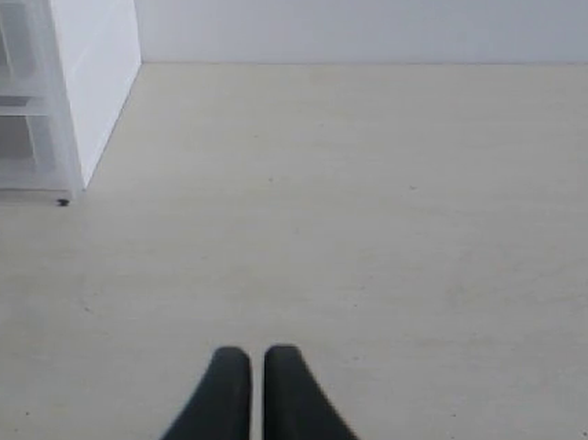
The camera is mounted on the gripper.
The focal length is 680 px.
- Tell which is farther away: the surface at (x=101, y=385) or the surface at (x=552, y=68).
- The surface at (x=552, y=68), it's more distant.
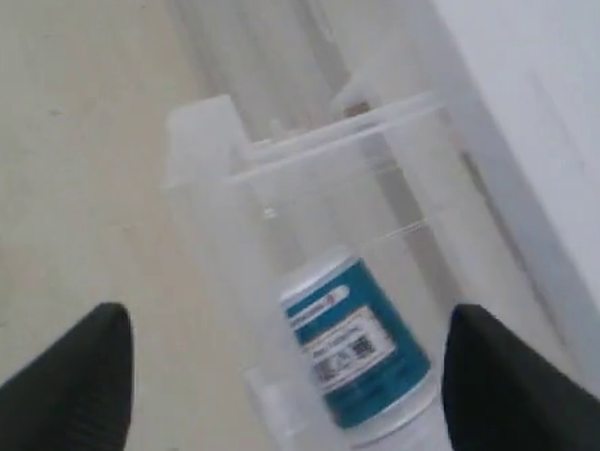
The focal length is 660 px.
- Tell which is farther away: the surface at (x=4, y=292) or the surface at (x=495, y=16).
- The surface at (x=4, y=292), it's more distant.
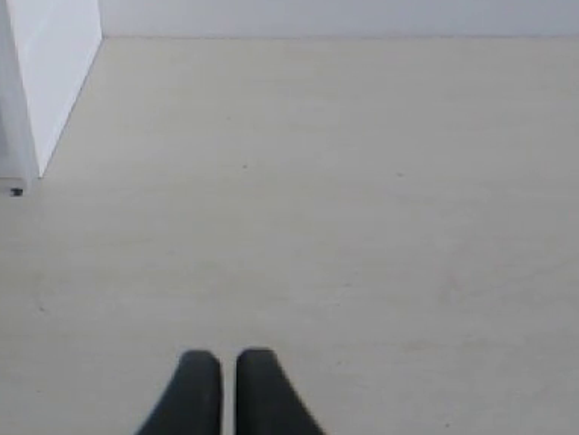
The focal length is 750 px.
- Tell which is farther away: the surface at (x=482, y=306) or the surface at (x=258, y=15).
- The surface at (x=258, y=15), it's more distant.
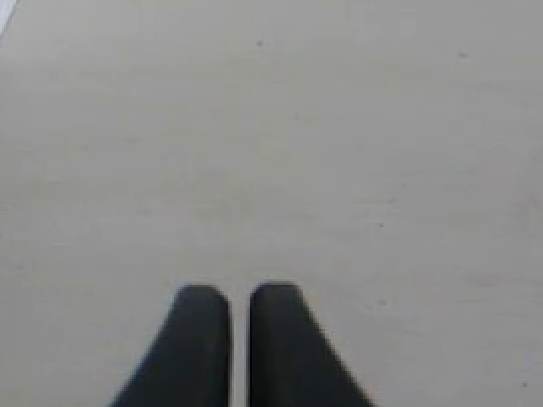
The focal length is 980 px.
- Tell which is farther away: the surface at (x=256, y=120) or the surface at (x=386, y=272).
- The surface at (x=256, y=120), it's more distant.
